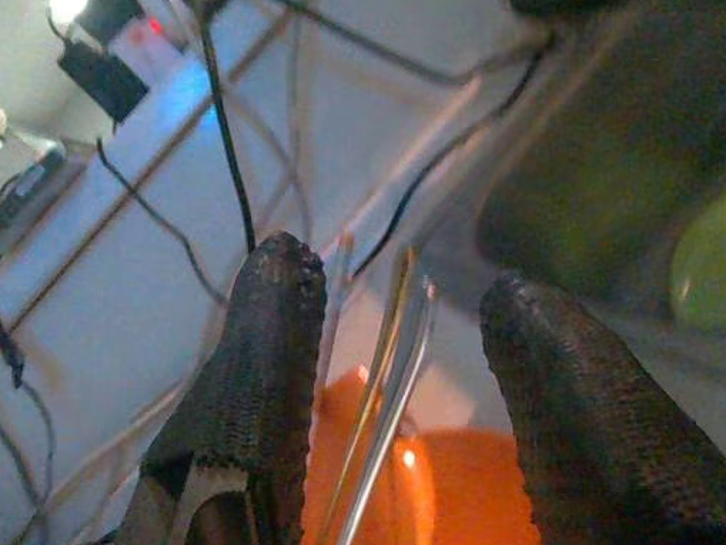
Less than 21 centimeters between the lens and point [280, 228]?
no
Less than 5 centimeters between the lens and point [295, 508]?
no
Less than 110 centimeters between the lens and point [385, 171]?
yes
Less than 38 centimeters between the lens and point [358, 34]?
no
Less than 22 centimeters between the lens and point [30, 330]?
no
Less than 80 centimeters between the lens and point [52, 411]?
yes
